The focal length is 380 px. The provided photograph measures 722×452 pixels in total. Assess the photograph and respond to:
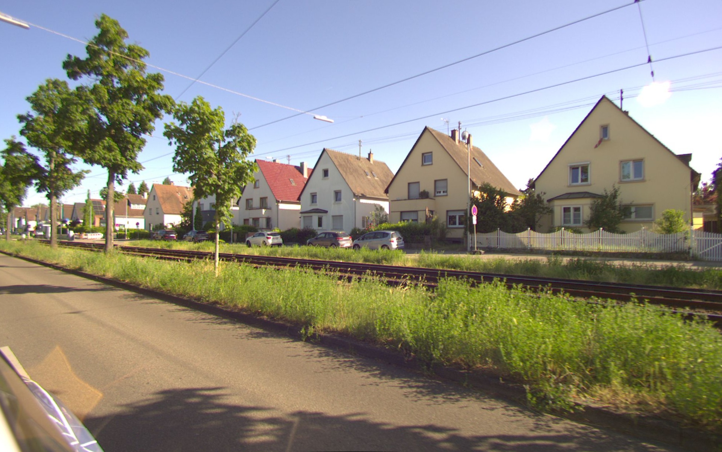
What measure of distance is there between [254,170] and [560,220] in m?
23.4

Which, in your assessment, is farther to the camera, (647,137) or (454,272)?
(647,137)

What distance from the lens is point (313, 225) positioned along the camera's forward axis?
42.6 m

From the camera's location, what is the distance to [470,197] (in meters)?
31.5

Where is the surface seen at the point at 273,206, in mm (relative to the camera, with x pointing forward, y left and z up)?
(49644, 10823, 2353)

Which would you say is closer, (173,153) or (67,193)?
(173,153)

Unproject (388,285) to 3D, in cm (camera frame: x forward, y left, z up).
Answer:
(1046, -93, -163)

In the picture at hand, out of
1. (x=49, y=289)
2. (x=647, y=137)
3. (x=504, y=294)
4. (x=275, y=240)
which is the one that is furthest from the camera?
(x=275, y=240)

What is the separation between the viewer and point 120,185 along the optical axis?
16.0 metres

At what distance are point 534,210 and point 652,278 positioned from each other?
56.4 feet

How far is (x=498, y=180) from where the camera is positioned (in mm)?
39124

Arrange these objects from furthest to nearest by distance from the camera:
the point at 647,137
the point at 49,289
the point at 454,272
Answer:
the point at 647,137
the point at 454,272
the point at 49,289

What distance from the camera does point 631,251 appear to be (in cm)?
1940

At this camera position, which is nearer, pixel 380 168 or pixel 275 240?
pixel 275 240

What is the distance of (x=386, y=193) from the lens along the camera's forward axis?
46.0 m

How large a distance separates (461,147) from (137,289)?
1385 inches

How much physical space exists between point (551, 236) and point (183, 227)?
209ft

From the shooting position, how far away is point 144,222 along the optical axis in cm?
7934

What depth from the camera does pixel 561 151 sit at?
1062 inches

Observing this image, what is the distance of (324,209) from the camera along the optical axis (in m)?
43.2

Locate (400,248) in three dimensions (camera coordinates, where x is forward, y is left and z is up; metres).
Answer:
(25.02, -2.98, -1.51)

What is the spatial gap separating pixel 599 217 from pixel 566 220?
239 centimetres

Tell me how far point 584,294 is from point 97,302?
38.9ft
